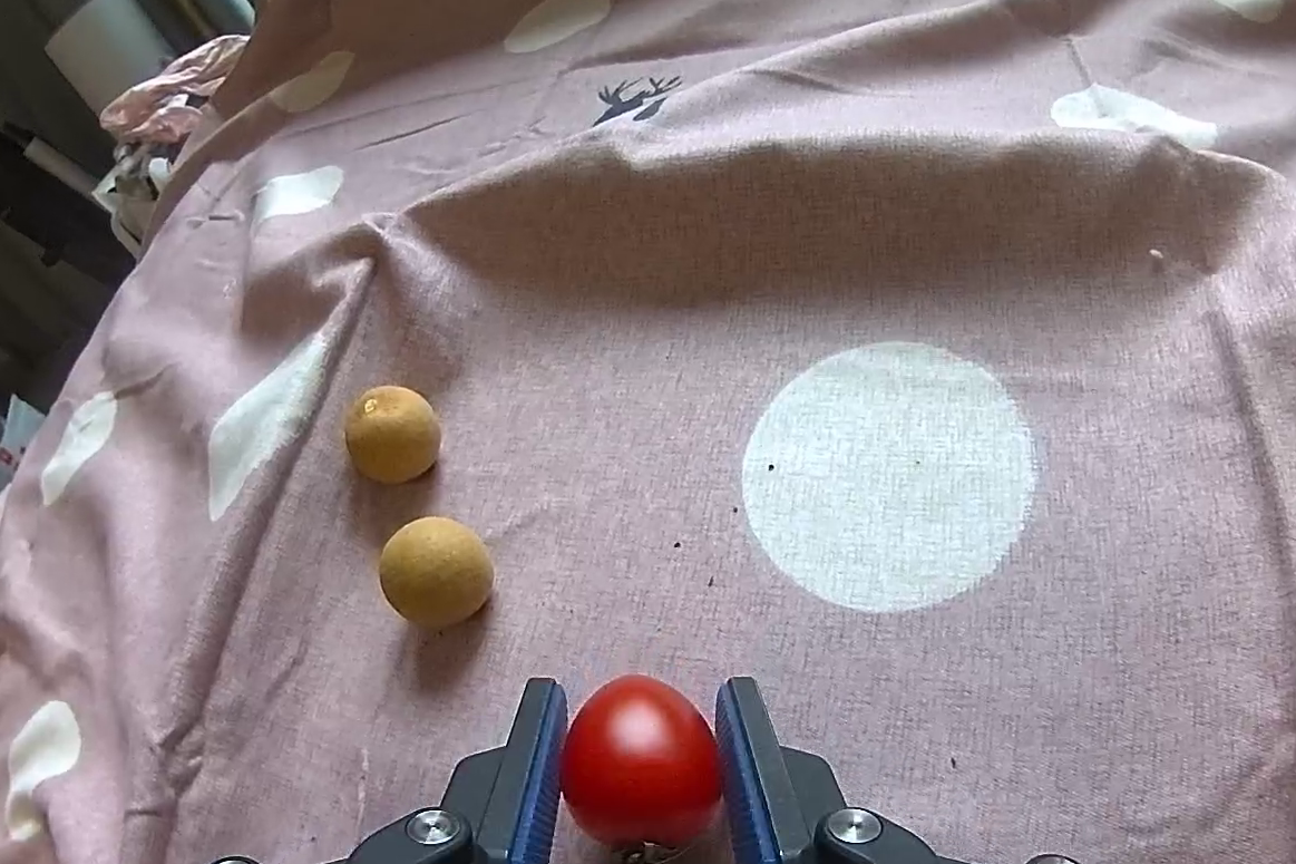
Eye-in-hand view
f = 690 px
What would you say the width of the small yellow fruit located at (432, 564) is?
A. 4.6 cm
B. 2.6 cm
C. 8.3 cm
D. 15.0 cm
Answer: B.
Tell me the distance from the viewpoint to the cloth located at (903, 217).
A. 7.5 cm
B. 15.7 cm
Answer: B.
